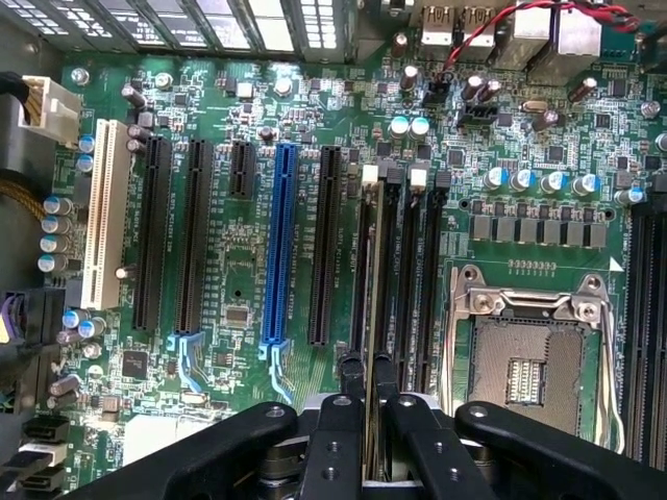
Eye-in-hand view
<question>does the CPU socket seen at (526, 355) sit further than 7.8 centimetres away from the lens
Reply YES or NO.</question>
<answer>YES</answer>
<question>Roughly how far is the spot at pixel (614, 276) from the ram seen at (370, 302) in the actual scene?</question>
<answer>~11.3 centimetres</answer>
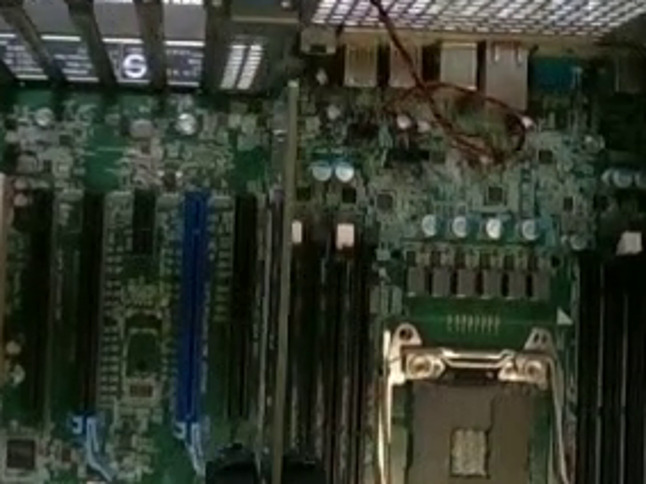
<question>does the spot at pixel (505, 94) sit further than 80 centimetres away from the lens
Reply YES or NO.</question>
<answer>NO</answer>
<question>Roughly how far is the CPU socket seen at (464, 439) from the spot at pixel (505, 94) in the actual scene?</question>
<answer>~13.9 centimetres</answer>
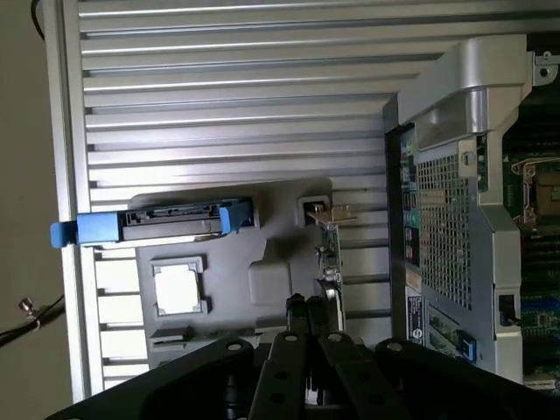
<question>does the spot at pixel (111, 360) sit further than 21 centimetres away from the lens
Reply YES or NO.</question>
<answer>YES</answer>
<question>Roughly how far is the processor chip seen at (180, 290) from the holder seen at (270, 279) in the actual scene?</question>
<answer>~16.2 centimetres</answer>
